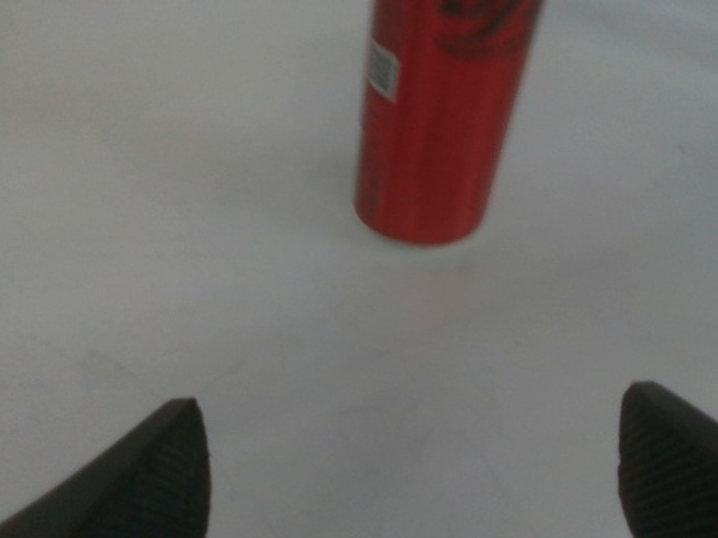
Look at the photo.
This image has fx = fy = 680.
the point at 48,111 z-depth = 35 centimetres
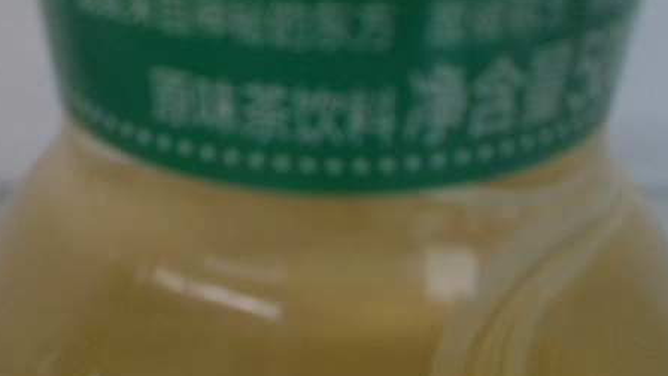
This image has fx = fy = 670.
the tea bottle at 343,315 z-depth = 26 centimetres
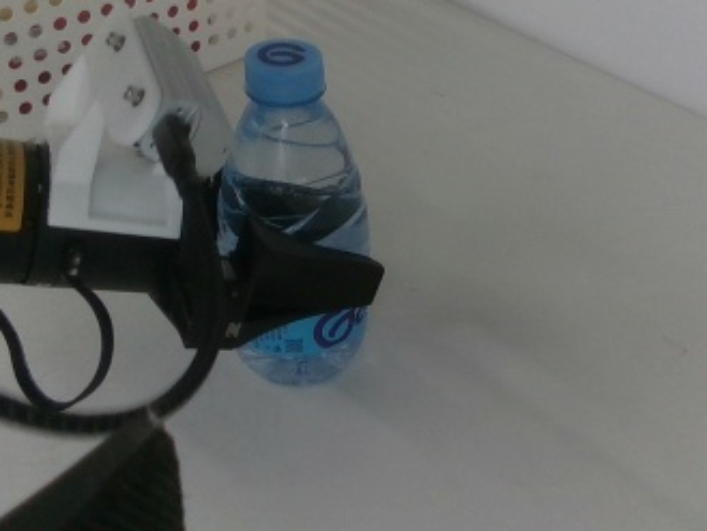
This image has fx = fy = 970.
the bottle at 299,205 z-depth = 40 centimetres
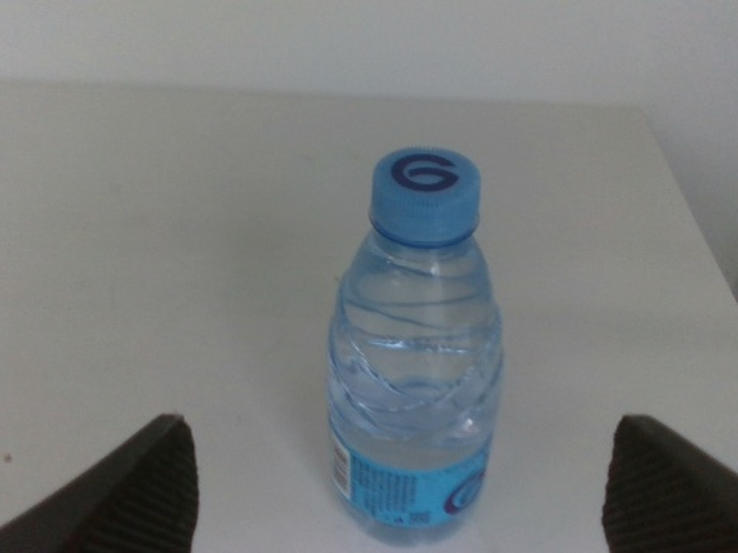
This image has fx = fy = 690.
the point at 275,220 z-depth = 44 centimetres
